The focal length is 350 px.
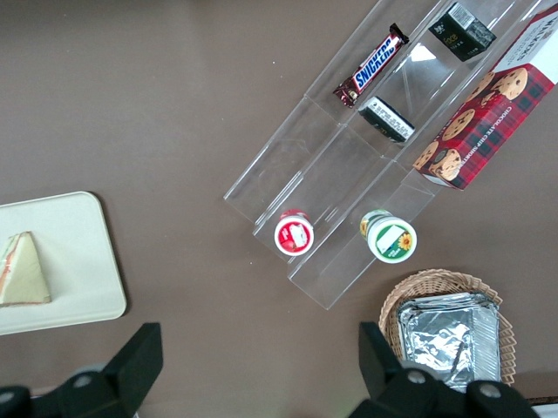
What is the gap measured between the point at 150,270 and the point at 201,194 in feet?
0.60

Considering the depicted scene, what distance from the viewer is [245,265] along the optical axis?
2.133 feet

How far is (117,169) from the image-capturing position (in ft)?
2.06

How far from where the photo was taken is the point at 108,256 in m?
0.66

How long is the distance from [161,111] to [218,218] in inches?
8.32

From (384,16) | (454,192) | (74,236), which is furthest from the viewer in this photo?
(74,236)

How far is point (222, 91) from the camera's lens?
0.60 meters

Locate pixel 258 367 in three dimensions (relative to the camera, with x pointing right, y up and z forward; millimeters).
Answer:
(-51, -319, 688)

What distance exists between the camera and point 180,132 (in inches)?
24.06

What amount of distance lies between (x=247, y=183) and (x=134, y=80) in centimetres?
26.0

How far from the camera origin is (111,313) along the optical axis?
0.69 metres

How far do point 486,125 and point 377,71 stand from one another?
0.505ft

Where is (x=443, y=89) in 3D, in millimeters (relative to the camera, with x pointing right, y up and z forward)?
(262, 194, 574)

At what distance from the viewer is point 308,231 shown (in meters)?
0.43

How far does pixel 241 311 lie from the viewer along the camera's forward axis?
66.8 cm

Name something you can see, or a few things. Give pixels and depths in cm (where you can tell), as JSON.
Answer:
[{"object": "tray", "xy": [88, 271], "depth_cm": 67.1}, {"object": "sandwich", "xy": [22, 273]}, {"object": "stepped stand", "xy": [349, 183], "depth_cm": 61.7}, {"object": "cookie box", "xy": [484, 117], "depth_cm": 39.4}]

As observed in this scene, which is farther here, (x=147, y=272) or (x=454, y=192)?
(x=147, y=272)

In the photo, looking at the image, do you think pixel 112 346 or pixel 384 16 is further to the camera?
pixel 112 346
